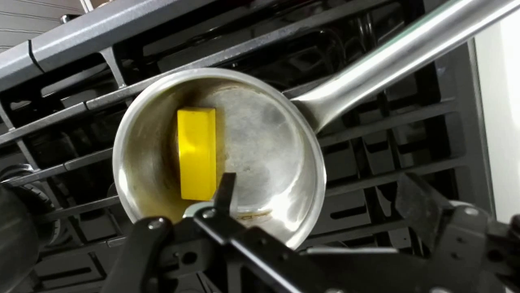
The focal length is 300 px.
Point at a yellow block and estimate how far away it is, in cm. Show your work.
Position in the image: (197, 155)
Endpoints: (178, 154), (216, 154)
Span in pixels = 216 − 178 = 38 px
True span ≈ 3.3 cm
Depth = focal length × true span ÷ span in pixels = 300 × 3.3 ÷ 38 = 26.1 cm
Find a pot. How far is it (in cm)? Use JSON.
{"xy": [260, 142], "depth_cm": 28.2}
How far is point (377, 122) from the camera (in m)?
0.26
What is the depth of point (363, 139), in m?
0.31
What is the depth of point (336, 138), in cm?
26.8
